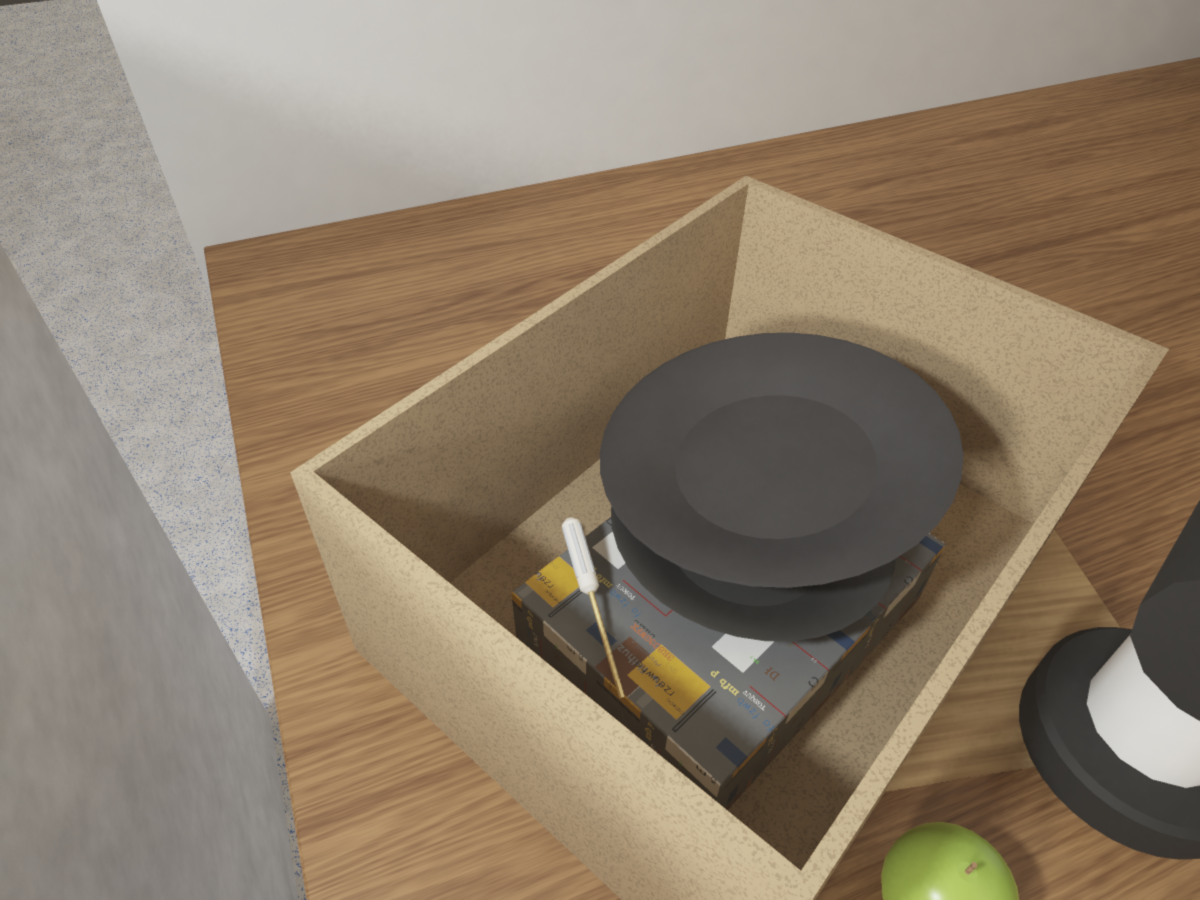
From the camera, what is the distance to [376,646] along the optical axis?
50.8cm

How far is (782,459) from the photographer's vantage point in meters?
0.53

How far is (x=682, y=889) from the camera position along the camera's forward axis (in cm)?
37.5

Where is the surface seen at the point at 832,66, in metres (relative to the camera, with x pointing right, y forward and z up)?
(0.272, 1.004, 0.449)

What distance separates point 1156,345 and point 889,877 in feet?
1.12

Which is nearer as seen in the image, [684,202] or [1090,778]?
[1090,778]

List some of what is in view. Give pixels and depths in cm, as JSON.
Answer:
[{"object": "screwdriver", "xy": [588, 582], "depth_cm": 48.4}]

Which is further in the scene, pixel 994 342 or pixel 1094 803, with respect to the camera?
pixel 994 342

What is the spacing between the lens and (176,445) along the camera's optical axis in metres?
1.96

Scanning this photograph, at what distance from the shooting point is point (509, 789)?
0.48 m

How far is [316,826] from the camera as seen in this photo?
18.69 inches

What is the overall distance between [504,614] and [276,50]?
556mm

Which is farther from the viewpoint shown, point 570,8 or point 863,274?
point 570,8

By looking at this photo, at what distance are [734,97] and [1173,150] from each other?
1.777ft

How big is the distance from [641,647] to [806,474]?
5.67 inches

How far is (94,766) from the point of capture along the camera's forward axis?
0.68m

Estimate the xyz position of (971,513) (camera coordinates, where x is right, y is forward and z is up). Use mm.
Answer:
(274, 633, -47)

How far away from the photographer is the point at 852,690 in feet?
1.75
